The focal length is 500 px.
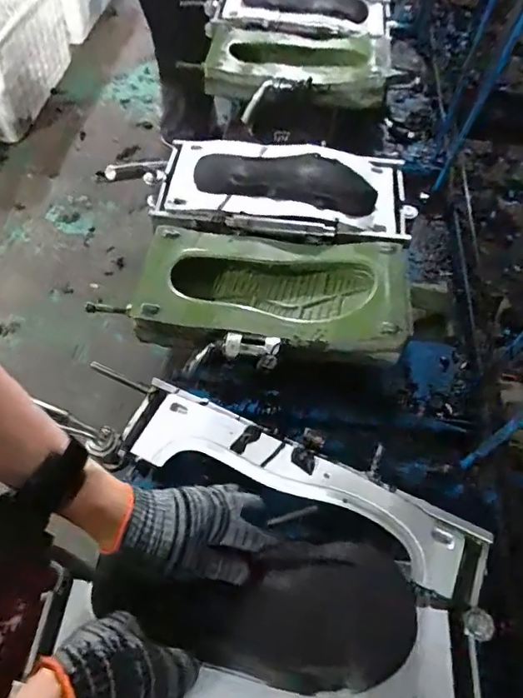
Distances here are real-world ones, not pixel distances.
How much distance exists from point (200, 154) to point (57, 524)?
2.184 feet

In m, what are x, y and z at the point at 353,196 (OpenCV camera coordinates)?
(0.147, -0.244, 0.793)

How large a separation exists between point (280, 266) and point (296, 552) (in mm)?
410

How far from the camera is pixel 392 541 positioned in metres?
0.50

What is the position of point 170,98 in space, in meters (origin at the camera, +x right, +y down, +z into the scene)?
(-0.421, -1.156, 2.291)

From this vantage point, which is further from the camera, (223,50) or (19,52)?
(19,52)

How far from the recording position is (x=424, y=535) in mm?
529

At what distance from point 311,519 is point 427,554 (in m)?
0.13

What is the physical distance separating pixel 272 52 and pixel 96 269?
42.43 inches

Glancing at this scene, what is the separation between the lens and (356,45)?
1025mm

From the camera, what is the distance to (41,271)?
6.098 feet

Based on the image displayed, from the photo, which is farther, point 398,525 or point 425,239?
point 425,239

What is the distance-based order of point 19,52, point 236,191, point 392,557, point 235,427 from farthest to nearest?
point 19,52 > point 236,191 > point 235,427 > point 392,557

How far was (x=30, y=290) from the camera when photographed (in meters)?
1.80

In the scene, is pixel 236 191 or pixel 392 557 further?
pixel 236 191

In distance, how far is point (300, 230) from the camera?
0.75m

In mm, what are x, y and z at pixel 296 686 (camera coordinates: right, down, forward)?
(30, 291, 427)

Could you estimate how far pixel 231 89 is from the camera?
102.1cm

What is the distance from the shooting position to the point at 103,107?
2.38 metres

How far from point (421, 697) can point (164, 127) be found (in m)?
2.31

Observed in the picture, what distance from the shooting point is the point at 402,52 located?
1193 mm

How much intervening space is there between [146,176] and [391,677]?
75.3 centimetres

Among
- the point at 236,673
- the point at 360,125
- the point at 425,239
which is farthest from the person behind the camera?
the point at 360,125
